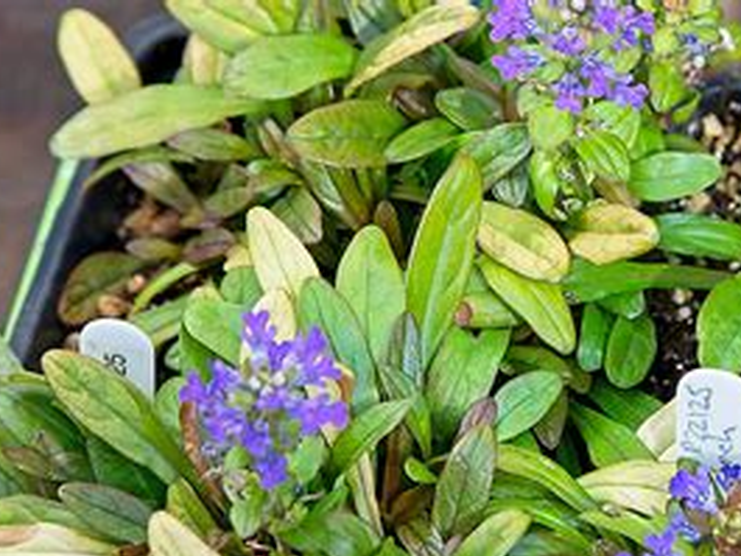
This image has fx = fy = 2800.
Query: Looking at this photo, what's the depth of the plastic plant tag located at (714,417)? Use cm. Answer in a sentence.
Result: The distance between the lens and the plastic plant tag located at (714,417) is 47.8 centimeters.
